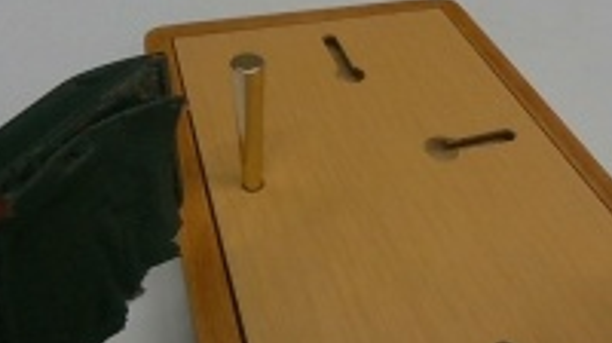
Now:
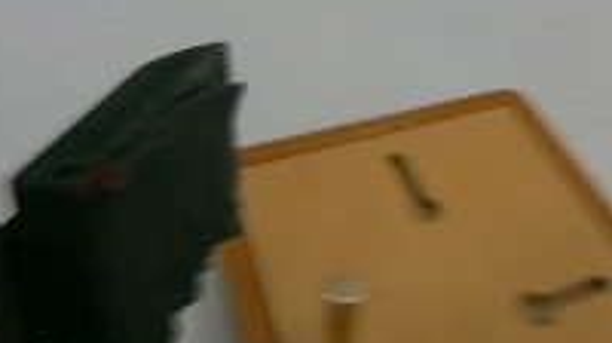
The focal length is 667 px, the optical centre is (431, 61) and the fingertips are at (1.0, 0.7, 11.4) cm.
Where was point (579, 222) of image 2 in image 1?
[498, 91]
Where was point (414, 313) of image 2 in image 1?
[329, 144]
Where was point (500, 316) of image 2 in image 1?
[409, 151]
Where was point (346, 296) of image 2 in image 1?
[249, 69]
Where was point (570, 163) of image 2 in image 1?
[494, 51]
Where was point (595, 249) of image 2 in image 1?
[509, 111]
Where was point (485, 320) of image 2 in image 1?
[394, 152]
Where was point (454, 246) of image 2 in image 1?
[374, 101]
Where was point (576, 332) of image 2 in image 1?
[480, 166]
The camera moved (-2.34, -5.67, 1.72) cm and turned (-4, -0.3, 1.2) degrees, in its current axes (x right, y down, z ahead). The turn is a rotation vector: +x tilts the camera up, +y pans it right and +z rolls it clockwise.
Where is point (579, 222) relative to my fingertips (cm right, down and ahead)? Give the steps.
In image 1: (498, 91)
Lens distortion: small
Corrected for the turn = (498, 91) rotated by (4, 0.3, -1.2) degrees = (502, 43)
Shift in y = 43 − 222 = -179 px
Pixels from centre = 43 − 61 = -18 px
Depth = (focal length × move down − pixels from centre × move ahead) / shift = (667 × (-5.67) − (-18) × 1.72) / (-179) = (-3781.89 − (-30.96)) / (-179) = -3750.93 / (-179) = 21.0 cm
Right of the camera = (x − centre x) × depth / focal length = (579 − 431) × 21.0 / 667 = 4.7 cm
Down from the camera = (y − centre y) × depth / focal length = (222 − 61) × 21.0 / 667 = 5.1 cm
From the fingertips = (right, down, depth) − fingertips = (4.7, 5.1, 21.0) − (1.0, 0.7, 11.4) = (3.7, 4.4, 9.6) cm
Between the fingers? no
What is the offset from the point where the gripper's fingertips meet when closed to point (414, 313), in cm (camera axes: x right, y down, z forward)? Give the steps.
In image 1: (329, 144)
Lens distortion: small
Corrected for the turn = (329, 144) rotated by (4, 0.3, -1.2) degrees = (334, 99)
Shift in y = 99 − 313 = -214 px
Pixels from centre = 99 − 61 = 38 px
Depth = (focal length × move down − pixels from centre × move ahead) / shift = (667 × (-5.67) − 38 × 1.72) / (-214) = (-3781.89 − 65.36) / (-214) = -3847.25 / (-214) = 18.0 cm
Right of the camera = (x − centre x) × depth / focal length = (414 − 431) × 18.0 / 667 = -0.5 cm
Down from the camera = (y − centre y) × depth / focal length = (313 − 61) × 18.0 / 667 = 6.8 cm
From the fingertips = (right, down, depth) − fingertips = (-0.5, 6.8, 18.0) − (1.0, 0.7, 11.4) = (-1.5, 6.1, 6.6) cm
Between the fingers? no
